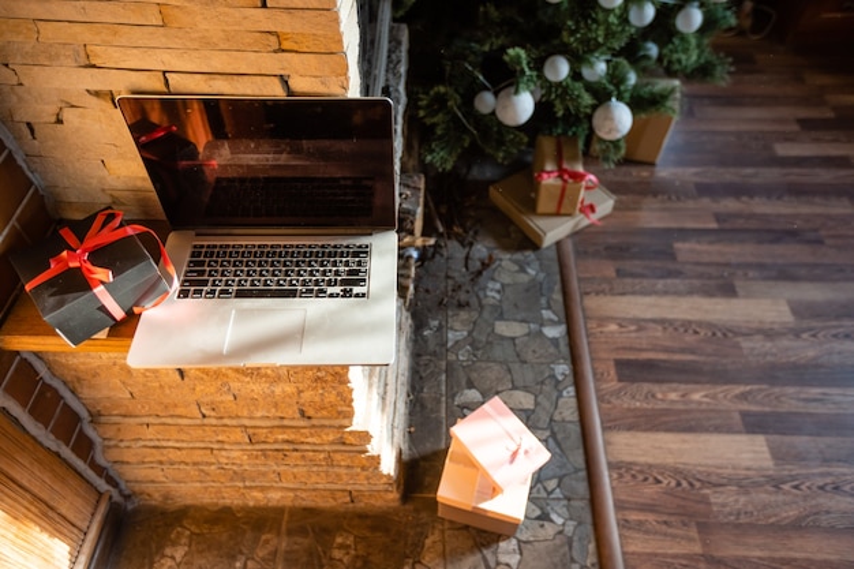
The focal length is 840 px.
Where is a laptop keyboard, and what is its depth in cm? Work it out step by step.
Location: (276, 272)
Opposite edges: (184, 273), (369, 269)
Size in pixels = sqrt((369 - 184)**2 + (273 - 269)**2) = 185 px
True size ~ 27.2 cm
Depth = focal length * true size / size in pixels = 840 * 27.2 / 185 = 123.5 cm
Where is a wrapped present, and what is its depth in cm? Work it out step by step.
Location: (94, 274)
Opposite edges: (25, 287), (169, 261)
Size in pixels = sqrt((169 - 25)**2 + (287 - 261)**2) = 146 px
True size ~ 20.1 cm
Depth = focal length * true size / size in pixels = 840 * 20.1 / 146 = 115.6 cm
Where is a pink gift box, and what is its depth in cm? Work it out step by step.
Location: (501, 444)
Opposite edges: (469, 415), (532, 472)
Size in pixels = sqrt((532 - 469)**2 + (472 - 415)**2) = 85 px
True size ~ 15.2 cm
Depth = focal length * true size / size in pixels = 840 * 15.2 / 85 = 150.2 cm
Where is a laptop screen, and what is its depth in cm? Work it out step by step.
Location: (268, 161)
Opposite edges: (137, 148), (393, 172)
Size in pixels = sqrt((393 - 137)**2 + (172 - 148)**2) = 257 px
True size ~ 36.8 cm
Depth = focal length * true size / size in pixels = 840 * 36.8 / 257 = 120.3 cm
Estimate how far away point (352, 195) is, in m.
1.244
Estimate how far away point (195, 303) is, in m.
1.202
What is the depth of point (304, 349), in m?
1.151
